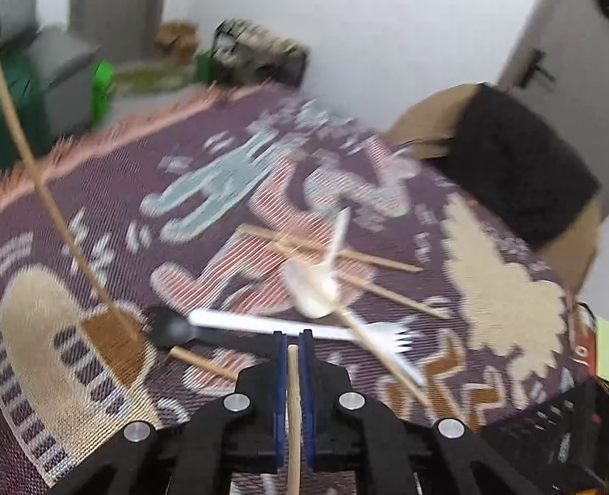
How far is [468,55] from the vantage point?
123.0 centimetres

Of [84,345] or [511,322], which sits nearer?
[84,345]

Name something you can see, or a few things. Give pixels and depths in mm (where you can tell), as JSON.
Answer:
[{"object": "pink fringe", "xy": [30, 177]}, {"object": "white plastic fork", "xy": [341, 329], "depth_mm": 253}, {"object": "cream plastic spoon", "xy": [315, 290], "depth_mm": 260}, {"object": "black plastic spoon", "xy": [173, 329], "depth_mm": 214}]

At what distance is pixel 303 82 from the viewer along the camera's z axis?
1.846 metres

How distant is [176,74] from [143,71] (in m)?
0.287

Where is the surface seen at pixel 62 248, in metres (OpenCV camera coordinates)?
(-0.213, -0.001, 0.228)

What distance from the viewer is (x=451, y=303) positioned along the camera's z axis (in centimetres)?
31.9

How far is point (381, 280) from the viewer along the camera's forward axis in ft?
1.017

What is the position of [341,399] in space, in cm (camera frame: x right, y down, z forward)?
(1.0, 4.1, 8.0)

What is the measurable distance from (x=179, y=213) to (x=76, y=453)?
22.9cm

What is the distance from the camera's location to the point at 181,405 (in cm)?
18.5

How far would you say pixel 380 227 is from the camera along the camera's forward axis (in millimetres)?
363

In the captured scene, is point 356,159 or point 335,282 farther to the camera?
point 356,159

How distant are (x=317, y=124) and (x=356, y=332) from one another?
354mm

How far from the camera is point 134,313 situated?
0.712ft

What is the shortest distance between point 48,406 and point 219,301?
0.521 ft

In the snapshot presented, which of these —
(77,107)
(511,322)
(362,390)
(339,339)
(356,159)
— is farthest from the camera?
(77,107)

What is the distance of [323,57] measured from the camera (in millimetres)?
1671
